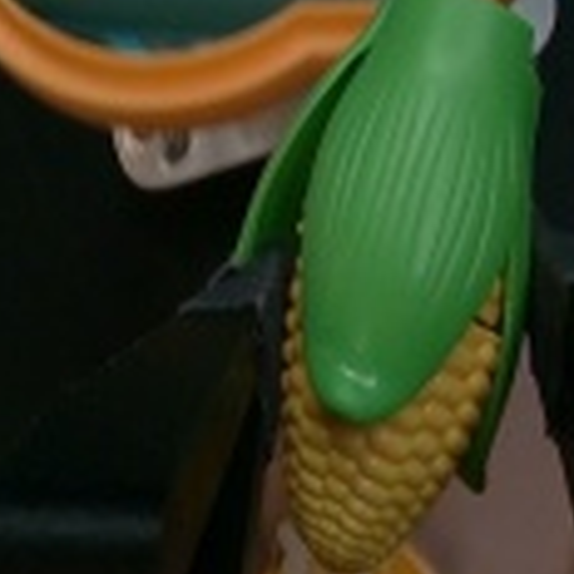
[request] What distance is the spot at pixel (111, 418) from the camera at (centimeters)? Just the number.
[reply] 9.2
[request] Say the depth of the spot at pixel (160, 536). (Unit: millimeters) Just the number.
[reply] 78
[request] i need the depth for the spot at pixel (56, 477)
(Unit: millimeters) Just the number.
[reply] 83
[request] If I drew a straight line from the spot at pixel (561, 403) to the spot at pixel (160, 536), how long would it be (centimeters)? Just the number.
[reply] 7.0
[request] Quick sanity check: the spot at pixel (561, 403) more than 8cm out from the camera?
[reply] Yep.
